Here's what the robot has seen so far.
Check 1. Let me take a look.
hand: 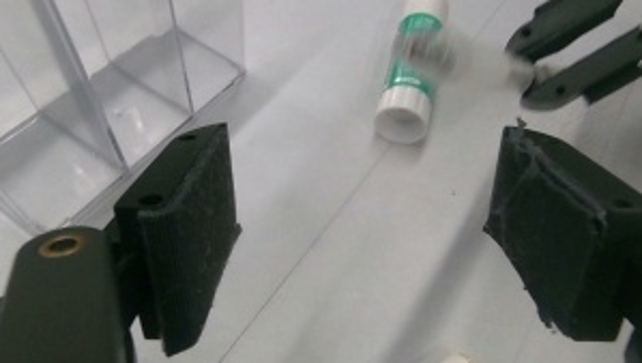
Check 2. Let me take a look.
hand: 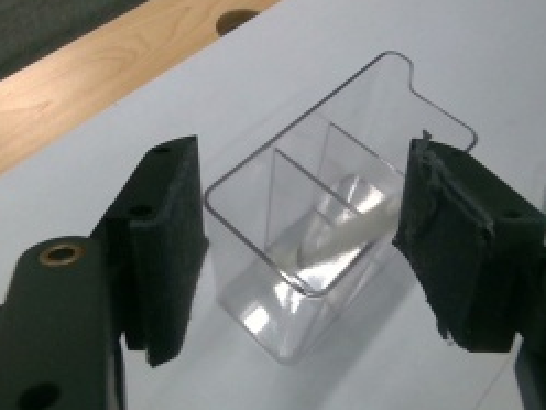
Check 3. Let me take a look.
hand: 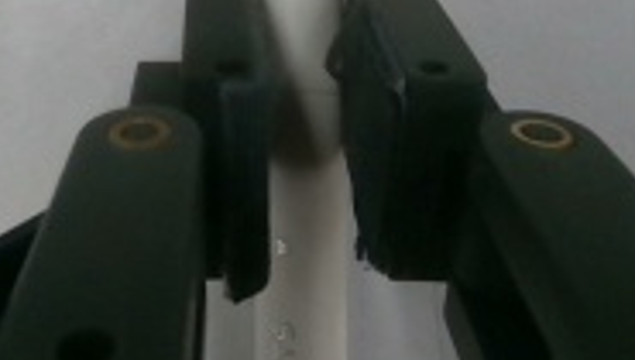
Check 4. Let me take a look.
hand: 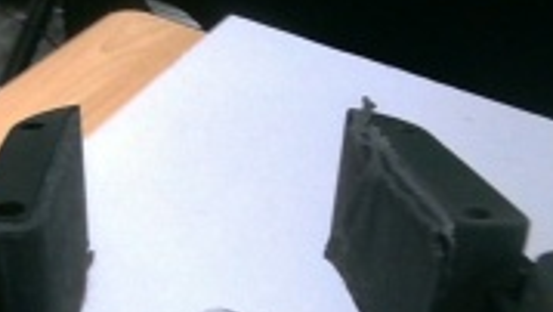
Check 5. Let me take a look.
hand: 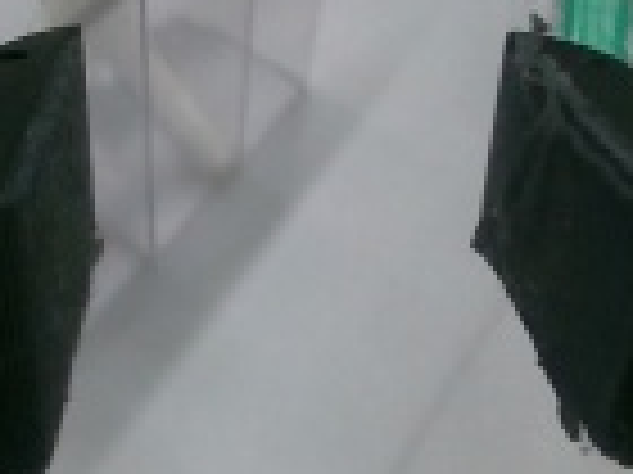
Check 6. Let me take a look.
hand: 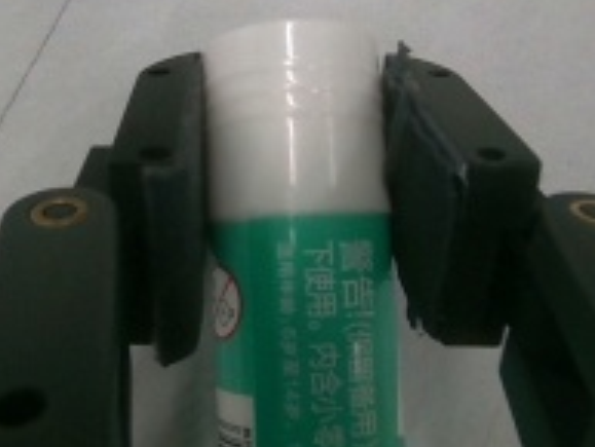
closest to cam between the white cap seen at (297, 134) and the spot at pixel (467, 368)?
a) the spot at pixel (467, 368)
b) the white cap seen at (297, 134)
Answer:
b
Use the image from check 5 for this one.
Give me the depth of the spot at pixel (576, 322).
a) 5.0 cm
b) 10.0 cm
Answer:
b
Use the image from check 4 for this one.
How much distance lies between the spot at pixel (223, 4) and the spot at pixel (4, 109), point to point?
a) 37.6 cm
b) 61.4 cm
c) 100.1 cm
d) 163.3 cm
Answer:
c
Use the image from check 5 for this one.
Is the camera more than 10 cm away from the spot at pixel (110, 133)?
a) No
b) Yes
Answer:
b
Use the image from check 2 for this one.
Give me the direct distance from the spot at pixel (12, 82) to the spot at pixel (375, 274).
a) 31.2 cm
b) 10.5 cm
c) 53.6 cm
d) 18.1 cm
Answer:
a
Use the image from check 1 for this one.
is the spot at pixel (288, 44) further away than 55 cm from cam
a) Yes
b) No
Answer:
b
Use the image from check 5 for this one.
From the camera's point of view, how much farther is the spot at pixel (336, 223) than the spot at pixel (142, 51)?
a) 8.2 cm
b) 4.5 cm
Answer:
a
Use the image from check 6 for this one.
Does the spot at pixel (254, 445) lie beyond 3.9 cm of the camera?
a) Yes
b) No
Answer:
a
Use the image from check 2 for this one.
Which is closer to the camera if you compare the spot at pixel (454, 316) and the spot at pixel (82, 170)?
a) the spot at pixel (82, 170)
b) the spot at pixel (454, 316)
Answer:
b
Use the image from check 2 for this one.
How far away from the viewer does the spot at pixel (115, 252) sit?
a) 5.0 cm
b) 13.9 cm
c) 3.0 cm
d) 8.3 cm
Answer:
d
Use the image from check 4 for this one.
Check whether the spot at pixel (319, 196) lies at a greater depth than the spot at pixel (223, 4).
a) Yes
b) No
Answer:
b
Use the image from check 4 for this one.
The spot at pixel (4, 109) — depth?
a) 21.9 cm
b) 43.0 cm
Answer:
b
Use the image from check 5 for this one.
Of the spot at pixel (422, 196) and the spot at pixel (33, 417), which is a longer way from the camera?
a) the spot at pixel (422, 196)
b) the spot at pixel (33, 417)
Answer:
a
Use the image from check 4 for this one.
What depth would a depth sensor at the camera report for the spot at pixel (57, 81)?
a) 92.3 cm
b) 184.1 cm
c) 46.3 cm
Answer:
c
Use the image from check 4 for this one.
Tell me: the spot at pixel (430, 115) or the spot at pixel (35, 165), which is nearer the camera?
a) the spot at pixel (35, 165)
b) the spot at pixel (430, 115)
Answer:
a
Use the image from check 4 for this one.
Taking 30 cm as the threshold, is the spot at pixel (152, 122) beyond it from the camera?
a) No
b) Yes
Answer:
b
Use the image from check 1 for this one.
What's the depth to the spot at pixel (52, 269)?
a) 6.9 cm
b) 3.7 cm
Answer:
a
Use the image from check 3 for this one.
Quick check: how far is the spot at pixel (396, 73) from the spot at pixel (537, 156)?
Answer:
1.7 cm
